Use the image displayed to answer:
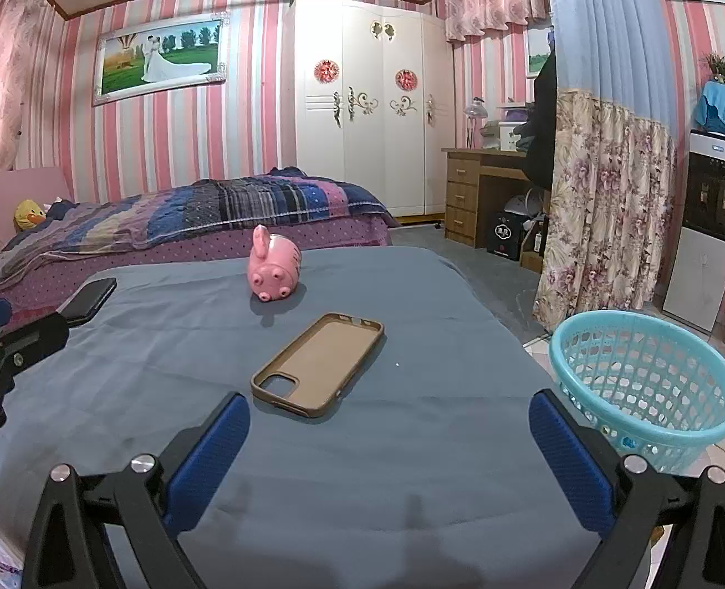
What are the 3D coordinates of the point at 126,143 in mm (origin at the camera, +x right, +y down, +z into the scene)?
(-2201, -1360, 2355)

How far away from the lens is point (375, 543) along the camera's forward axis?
156 millimetres

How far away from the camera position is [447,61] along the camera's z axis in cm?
271.0

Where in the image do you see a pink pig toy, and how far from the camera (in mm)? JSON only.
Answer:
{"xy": [272, 269], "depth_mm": 435}

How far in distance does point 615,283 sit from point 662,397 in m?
1.158

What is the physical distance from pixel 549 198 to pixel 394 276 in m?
1.695

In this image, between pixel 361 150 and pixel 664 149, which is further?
pixel 361 150

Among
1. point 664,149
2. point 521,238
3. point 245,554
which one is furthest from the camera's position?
point 521,238

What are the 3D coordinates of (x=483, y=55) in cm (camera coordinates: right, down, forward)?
(106.0, -220.2, 242.2)

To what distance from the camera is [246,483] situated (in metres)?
0.195

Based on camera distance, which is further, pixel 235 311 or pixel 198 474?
pixel 235 311

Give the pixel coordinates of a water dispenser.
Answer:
(710, 227)

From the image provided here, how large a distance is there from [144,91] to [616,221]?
3.596 metres

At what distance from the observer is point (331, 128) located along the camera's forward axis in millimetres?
2568

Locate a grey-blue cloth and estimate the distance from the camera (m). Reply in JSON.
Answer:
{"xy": [387, 428], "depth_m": 0.243}

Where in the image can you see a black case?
(90, 300)

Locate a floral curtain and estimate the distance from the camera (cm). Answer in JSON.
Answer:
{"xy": [602, 206], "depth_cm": 100.6}

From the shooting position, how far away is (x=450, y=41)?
2.640 metres

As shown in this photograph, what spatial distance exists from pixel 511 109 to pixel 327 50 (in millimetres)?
1563

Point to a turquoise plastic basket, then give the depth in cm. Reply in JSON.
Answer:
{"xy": [647, 385], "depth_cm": 34.4}

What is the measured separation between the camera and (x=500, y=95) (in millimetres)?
2405

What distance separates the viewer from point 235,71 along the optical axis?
253.3 centimetres

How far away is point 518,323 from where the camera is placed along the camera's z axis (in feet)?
4.478
